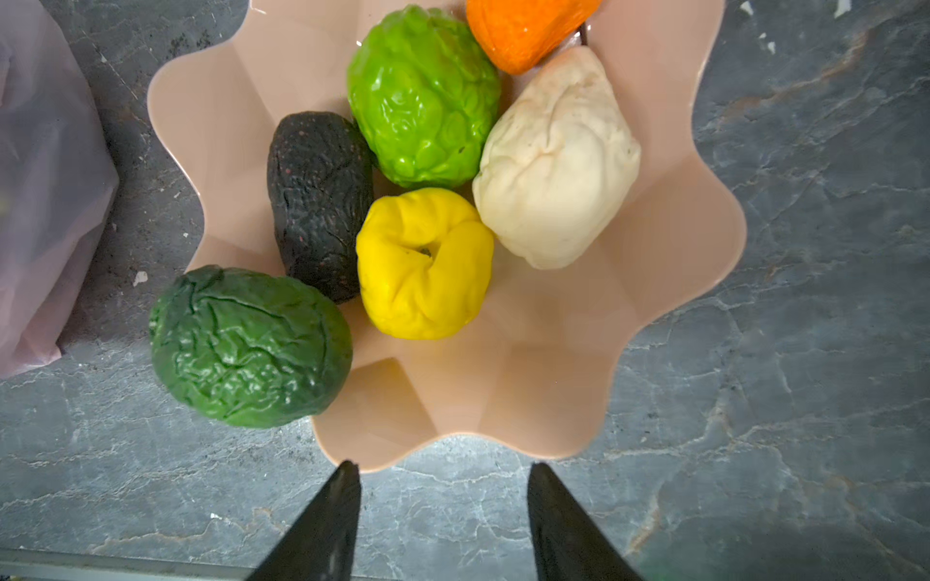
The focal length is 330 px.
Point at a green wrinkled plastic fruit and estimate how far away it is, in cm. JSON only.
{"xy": [424, 81], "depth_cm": 13.0}
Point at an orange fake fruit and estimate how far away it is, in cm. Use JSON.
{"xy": [518, 29], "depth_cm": 12.5}
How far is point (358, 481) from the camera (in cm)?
9.2
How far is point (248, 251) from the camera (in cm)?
17.3
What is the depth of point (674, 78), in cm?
13.4
